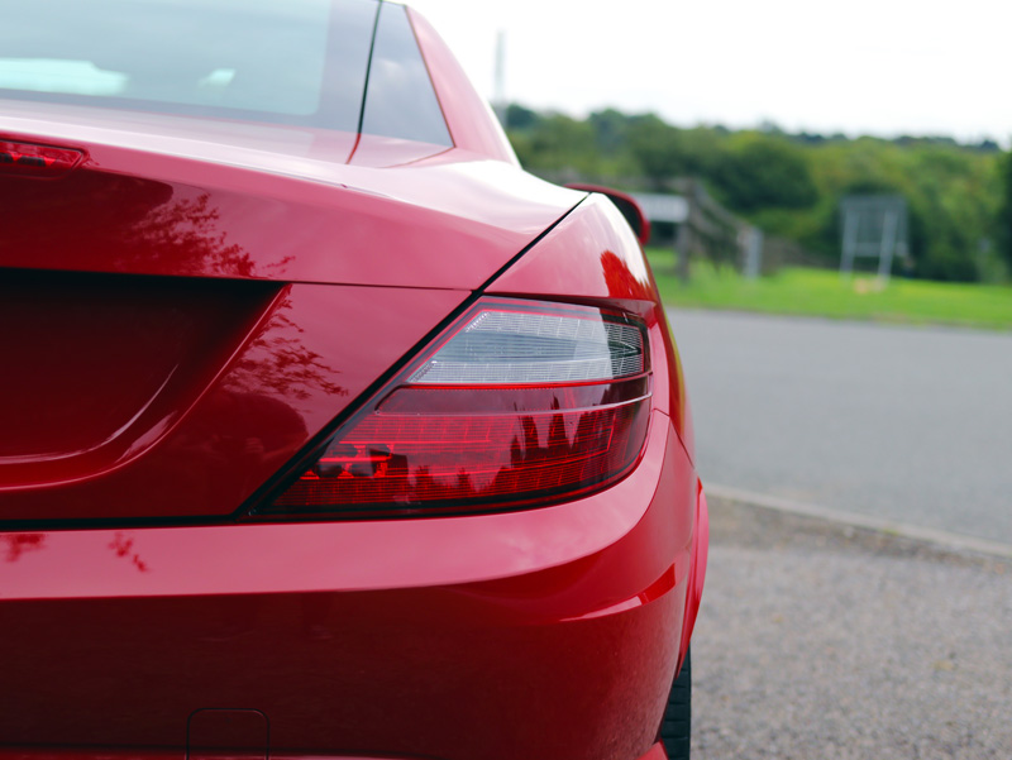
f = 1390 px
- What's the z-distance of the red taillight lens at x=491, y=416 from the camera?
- 138.8 centimeters
